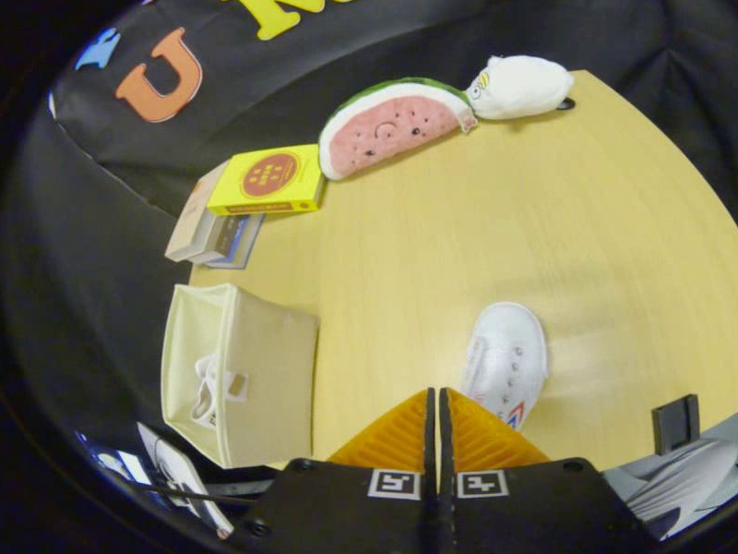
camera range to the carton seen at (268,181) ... 23 in.
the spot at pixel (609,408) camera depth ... 8 in.
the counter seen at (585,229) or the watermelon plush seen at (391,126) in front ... The counter.
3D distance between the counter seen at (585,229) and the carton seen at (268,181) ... 23 in.
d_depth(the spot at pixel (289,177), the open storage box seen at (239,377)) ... 11 in.
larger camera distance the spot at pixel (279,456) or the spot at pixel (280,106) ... The spot at pixel (280,106).
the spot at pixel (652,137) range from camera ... 11 in.
